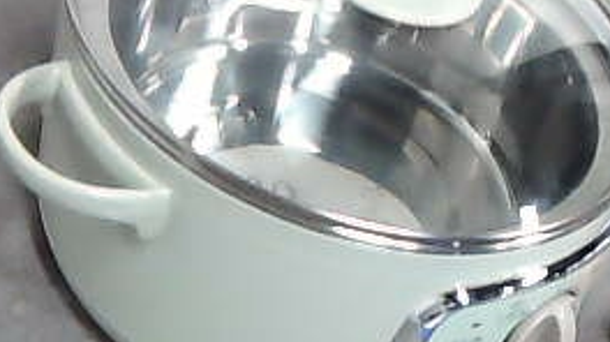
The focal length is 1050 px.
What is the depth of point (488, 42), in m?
0.499
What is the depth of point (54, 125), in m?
0.390
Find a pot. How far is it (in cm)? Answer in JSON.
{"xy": [345, 123], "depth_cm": 53.4}
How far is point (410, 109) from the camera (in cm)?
52.4
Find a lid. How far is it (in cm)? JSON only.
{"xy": [257, 54], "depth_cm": 50.9}
